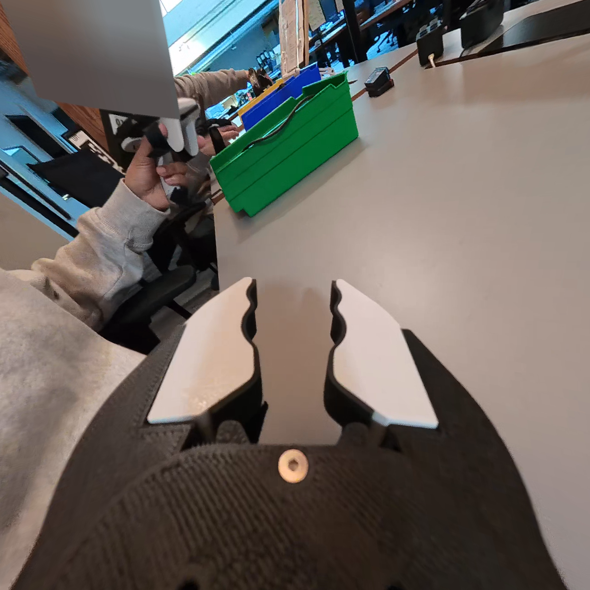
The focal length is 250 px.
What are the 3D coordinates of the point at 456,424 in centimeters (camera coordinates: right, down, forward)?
(4.1, 3.3, 6.3)

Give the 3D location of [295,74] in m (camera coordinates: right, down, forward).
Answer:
(0.002, -0.922, 1.036)

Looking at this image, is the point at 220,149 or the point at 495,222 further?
the point at 220,149

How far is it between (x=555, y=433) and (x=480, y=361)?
0.042 meters

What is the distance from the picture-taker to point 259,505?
45 millimetres

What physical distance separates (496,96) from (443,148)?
0.365ft

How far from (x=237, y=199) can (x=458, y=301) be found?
0.410 m

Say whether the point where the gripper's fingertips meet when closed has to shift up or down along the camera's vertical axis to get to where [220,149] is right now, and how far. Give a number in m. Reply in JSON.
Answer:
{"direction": "up", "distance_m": 0.584}

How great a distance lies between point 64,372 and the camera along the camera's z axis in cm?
23.8

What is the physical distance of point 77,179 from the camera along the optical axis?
0.971m

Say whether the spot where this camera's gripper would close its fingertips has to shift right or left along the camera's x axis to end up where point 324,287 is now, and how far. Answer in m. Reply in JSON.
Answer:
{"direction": "right", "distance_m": 0.031}

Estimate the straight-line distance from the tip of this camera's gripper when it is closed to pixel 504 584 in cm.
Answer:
12.4

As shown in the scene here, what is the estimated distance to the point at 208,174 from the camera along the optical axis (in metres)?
1.036

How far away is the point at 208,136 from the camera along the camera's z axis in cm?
104.2

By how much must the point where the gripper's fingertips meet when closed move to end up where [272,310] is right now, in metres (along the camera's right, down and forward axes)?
(-0.025, 0.025, 0.134)

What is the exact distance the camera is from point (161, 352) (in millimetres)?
81

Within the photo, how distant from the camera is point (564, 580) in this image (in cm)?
9.1

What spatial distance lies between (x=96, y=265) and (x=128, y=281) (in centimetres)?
4.8

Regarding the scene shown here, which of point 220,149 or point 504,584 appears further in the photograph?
point 220,149

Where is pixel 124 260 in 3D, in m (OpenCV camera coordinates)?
(-0.284, -0.058, 0.412)

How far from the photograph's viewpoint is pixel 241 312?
0.328 feet

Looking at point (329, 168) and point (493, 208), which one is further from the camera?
point (329, 168)

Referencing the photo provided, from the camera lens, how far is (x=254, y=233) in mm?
444

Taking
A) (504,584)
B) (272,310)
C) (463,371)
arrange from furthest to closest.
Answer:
(272,310)
(463,371)
(504,584)

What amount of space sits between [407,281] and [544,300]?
84mm

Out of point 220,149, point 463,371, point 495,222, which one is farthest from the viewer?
point 220,149

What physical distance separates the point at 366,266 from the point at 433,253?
0.059 meters
